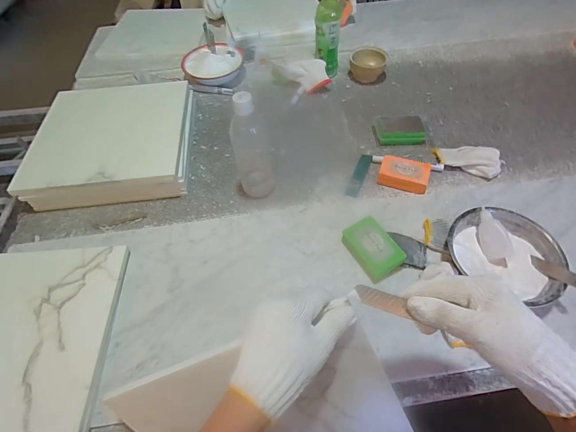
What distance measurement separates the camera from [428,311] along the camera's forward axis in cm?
28.2

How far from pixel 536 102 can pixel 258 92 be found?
684 mm

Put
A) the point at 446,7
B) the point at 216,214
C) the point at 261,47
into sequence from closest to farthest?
the point at 216,214 < the point at 261,47 < the point at 446,7

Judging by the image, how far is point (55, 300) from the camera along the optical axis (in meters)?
0.472

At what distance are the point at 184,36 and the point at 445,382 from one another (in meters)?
1.077

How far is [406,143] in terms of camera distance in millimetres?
673

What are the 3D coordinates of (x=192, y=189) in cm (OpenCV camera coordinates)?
(-19.6, -5.5, 62.6)

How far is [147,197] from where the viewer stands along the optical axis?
0.609 m

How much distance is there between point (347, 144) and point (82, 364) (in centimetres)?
61.5

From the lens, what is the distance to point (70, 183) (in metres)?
0.550

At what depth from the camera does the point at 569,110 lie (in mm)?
719

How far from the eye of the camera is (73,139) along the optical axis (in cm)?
60.9

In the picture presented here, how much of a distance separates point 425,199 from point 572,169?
32.0cm

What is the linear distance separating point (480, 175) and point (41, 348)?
31.54 inches

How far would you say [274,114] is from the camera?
75.2 centimetres

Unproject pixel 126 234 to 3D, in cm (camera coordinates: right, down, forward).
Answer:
(-29.6, 3.5, 56.2)

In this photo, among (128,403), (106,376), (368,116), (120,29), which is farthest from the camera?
(120,29)

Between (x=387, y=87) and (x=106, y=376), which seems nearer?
(x=106, y=376)

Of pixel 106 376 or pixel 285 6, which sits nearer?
pixel 106 376

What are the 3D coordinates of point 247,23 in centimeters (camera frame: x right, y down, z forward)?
(-11.8, -56.2, 89.4)

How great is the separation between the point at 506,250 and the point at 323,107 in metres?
0.497

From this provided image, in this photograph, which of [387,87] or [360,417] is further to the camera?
[387,87]

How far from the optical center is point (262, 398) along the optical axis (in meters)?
0.243
